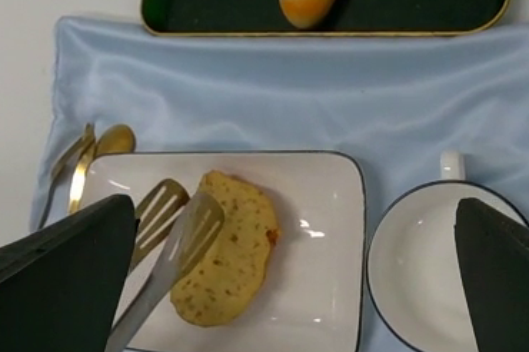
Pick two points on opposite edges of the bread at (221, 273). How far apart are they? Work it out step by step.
Physical size ≈ 10.7 cm
Edges: (208, 325), (246, 182)
Size in pixels = √((246 - 208)² + (325 - 182)²) = 148 px
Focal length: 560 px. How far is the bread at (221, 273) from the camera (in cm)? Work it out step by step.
Distance = focal length × physical size / size in pixels = 560 × 10.7 / 148 = 40.5 cm
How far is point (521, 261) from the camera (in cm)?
9.8
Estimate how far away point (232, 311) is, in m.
0.403
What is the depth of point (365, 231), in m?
0.386
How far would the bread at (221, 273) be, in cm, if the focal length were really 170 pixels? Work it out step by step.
Distance = focal length × physical size / size in pixels = 170 × 10.7 / 148 = 12.3 cm
